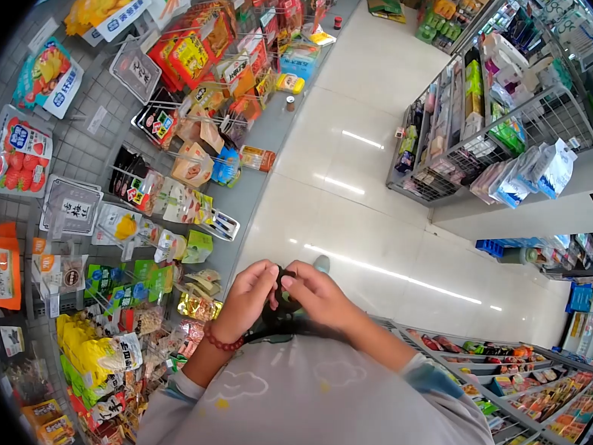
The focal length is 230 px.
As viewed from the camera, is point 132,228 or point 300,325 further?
point 132,228

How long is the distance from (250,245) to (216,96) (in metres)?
0.914

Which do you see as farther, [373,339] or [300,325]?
[300,325]

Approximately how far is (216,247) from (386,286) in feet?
3.814

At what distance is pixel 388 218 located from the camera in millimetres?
1506

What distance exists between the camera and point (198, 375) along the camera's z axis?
0.290 meters

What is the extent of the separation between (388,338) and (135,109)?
0.935 m

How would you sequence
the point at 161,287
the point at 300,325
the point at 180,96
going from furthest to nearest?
1. the point at 161,287
2. the point at 180,96
3. the point at 300,325

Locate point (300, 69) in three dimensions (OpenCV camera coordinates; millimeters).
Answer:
(9, -1131, 1441)

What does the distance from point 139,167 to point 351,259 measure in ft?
4.395

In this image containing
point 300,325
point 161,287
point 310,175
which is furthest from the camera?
point 310,175

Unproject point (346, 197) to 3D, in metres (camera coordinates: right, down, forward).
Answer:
(0.327, -0.169, 1.505)

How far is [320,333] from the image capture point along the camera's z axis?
37.4 cm

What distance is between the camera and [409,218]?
1.495 meters

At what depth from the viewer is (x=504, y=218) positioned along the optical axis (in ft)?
4.270

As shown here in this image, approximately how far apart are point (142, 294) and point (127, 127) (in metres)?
0.584

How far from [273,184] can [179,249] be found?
0.777 meters

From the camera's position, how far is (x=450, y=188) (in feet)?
3.891

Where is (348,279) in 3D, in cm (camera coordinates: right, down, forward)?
(34.5, 38.2, 149.2)

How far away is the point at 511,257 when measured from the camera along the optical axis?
4.640 ft

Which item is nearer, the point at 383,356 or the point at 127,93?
the point at 383,356

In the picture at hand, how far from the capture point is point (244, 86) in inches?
38.19

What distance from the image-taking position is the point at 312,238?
1510mm
